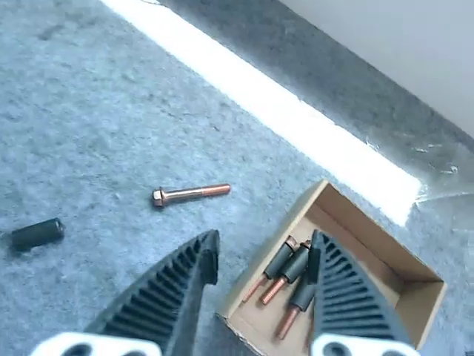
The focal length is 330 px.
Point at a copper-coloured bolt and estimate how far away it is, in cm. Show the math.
Location: (161, 198)
Opposite edges: (152, 197), (228, 192)
Apparent span = sqrt((228 - 152)**2 + (197 - 192)**2) = 76 px
Real span ~ 7.4 cm
Distance from the camera = focal length * real span / apparent span = 330 * 7.4 / 76 = 32.1 cm
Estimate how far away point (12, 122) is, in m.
0.305
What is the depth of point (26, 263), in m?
0.275
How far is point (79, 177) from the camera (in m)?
0.306
